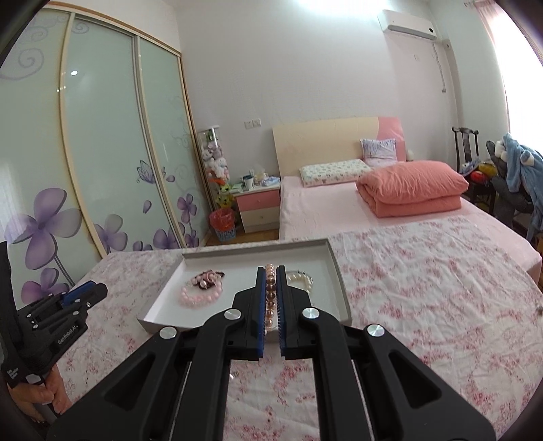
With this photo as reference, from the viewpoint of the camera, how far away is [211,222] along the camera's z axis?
83.49 inches

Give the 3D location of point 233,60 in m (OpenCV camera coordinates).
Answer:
(-0.414, -1.792, 1.816)

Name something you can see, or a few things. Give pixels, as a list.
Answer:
- pink bead bracelet (201, 298)
- pink pearl bracelet (270, 298)

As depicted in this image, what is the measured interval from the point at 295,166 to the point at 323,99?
2.708ft

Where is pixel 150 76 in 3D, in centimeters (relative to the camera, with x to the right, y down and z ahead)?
(-107.5, -128.4, 131.2)

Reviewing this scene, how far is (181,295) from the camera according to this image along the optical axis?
351 mm

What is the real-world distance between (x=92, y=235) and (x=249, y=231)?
1593mm

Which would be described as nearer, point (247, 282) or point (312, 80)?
point (247, 282)

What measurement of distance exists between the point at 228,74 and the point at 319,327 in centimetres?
251.8

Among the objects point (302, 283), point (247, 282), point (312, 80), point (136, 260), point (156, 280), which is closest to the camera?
point (302, 283)

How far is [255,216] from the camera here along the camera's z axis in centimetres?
214.6

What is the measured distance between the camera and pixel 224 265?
434 mm

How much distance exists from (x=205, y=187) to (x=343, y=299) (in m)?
2.345

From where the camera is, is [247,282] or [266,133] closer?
[247,282]

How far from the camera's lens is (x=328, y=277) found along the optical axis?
1.127 ft

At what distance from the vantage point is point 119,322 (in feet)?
0.970

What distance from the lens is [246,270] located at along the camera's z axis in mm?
409

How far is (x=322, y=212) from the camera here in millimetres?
1322
